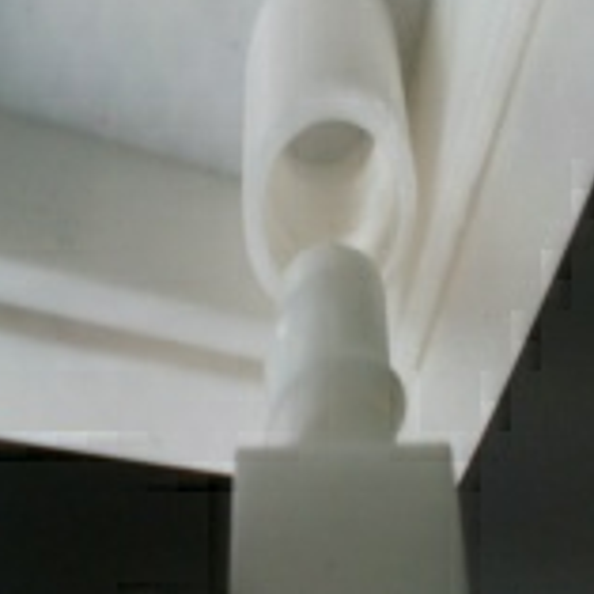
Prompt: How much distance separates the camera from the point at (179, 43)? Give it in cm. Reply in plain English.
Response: The distance from the camera to the point at (179, 43) is 12.7cm.

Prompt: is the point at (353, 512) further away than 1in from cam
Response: Yes.

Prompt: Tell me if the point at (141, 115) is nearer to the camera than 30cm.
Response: Yes.

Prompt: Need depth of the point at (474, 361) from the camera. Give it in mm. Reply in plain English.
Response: Relative to the camera, the point at (474, 361) sits at a depth of 133mm.

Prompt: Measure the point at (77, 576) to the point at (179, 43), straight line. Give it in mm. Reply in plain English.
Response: The distance from the point at (77, 576) to the point at (179, 43) is 134mm.

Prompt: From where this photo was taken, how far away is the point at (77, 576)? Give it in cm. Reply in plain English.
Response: The camera sees the point at (77, 576) at a depth of 21.4cm.

